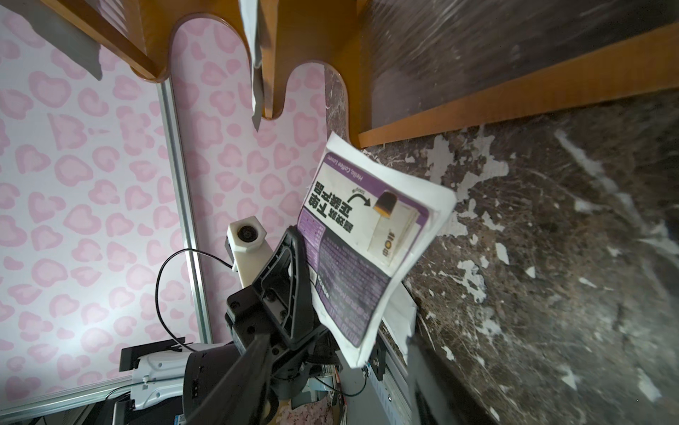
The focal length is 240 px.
Q1. what depth is the point at (423, 390) at
Give it in cm. Format: JSON
A1. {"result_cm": 7.7}

Q2. what depth is the point at (64, 13) at
Give it in cm. Format: JSON
A2. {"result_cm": 16.4}

Q3. what depth is the point at (491, 112) at
Give it in cm. Format: JSON
A3. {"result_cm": 15.1}

Q4. what depth is the point at (359, 276) at
Give it in cm. Format: JSON
A4. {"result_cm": 13.1}

Q5. what depth is the point at (139, 367) at
Give it in cm. Format: JSON
A5. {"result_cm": 30.1}

Q6. what depth is the point at (464, 370) at
Give it in cm. Format: JSON
A6. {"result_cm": 22.5}

Q7. please estimate depth for the point at (378, 58)
Give it in cm. Format: JSON
A7. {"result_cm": 33.0}

